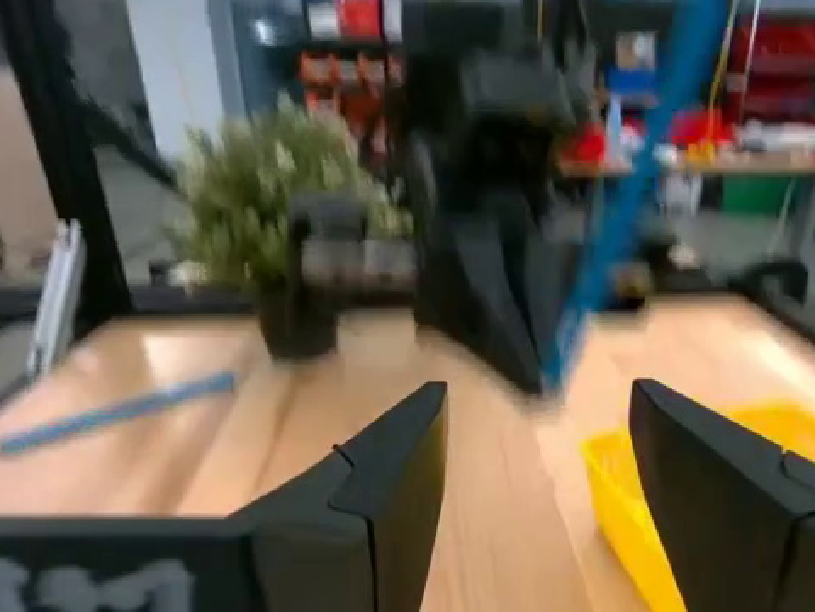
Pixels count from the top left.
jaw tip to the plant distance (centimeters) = 37.8
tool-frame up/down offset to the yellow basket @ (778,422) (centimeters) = 13.1 down
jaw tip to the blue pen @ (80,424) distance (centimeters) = 44.5
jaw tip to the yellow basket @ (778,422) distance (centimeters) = 29.4
